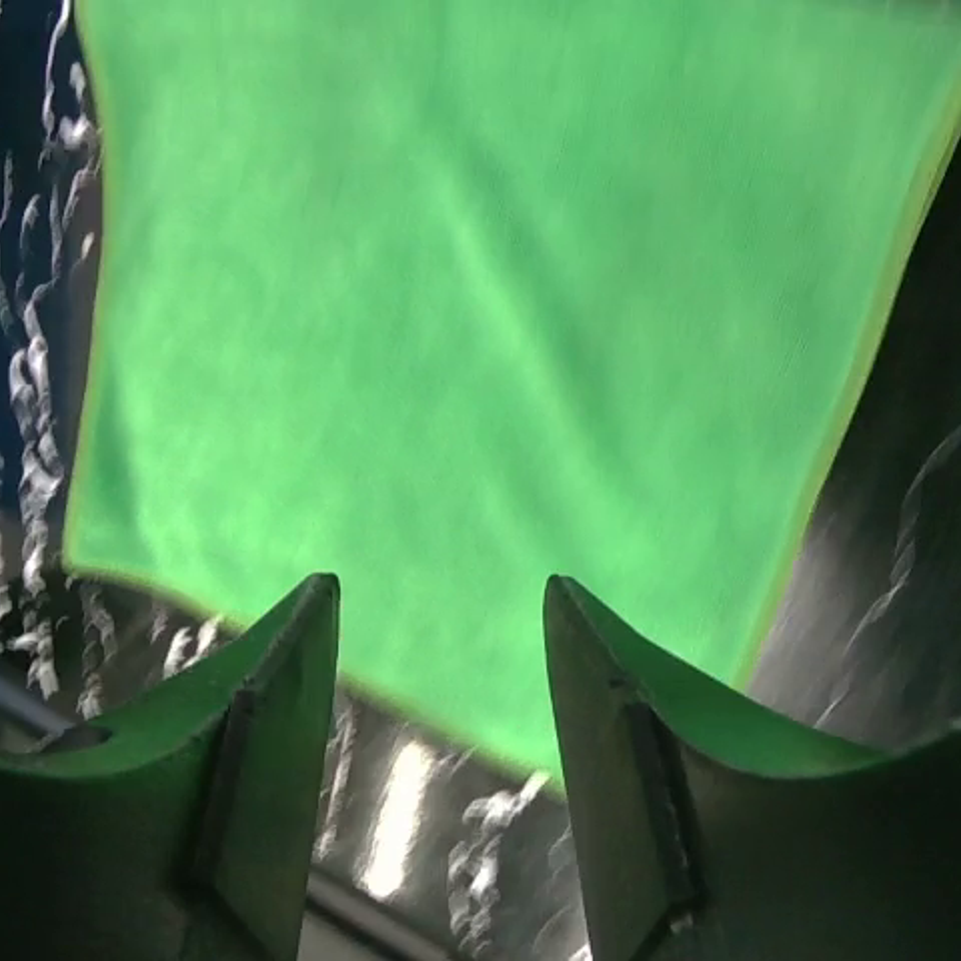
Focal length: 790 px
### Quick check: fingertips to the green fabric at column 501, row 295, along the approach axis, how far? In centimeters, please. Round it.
Roughly 15 cm

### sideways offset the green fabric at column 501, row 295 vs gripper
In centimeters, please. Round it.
Right 2 cm

